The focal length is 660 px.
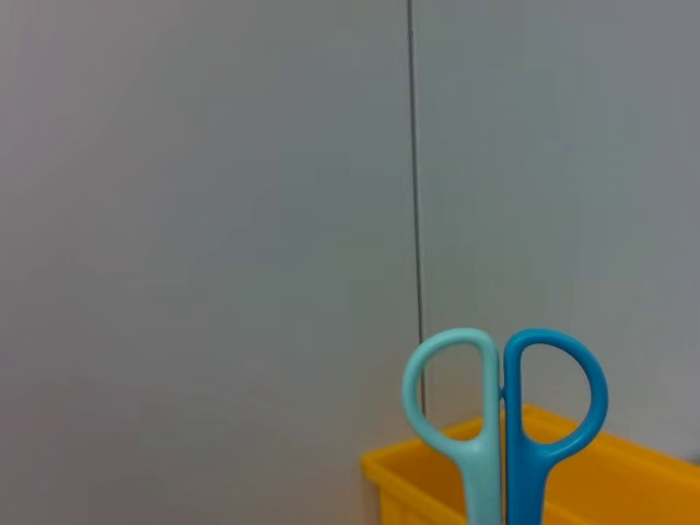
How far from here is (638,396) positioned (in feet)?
1.839

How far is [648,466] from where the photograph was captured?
15.01 inches

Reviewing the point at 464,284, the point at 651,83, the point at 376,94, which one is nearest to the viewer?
the point at 376,94

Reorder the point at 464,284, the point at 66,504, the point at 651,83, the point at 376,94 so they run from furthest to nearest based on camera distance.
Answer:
the point at 651,83, the point at 464,284, the point at 376,94, the point at 66,504

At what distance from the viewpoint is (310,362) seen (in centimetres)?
37.0

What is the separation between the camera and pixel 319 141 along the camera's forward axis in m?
0.364

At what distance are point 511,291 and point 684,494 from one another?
0.159 meters

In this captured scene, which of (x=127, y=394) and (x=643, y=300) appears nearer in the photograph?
(x=127, y=394)

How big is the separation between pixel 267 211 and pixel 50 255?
107 mm

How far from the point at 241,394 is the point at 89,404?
7.5cm

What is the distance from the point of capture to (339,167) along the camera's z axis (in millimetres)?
372

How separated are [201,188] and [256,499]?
0.167 m

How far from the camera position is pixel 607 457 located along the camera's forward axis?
15.84 inches

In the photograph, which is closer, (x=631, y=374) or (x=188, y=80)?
(x=188, y=80)

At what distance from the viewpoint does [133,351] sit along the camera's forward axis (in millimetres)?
315

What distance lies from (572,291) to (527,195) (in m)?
0.088

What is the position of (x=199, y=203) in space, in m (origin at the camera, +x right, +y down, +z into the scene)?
(-0.070, -0.030, 0.328)

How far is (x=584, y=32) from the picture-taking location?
19.10 inches

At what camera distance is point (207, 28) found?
1.063 feet

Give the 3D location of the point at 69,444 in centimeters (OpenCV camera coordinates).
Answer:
(-12.3, 8.0, 30.2)

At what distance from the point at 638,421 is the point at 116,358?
1.451 feet

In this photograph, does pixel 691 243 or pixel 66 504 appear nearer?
pixel 66 504

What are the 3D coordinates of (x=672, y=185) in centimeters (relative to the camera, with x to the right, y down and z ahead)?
(27.7, -6.8, 56.5)
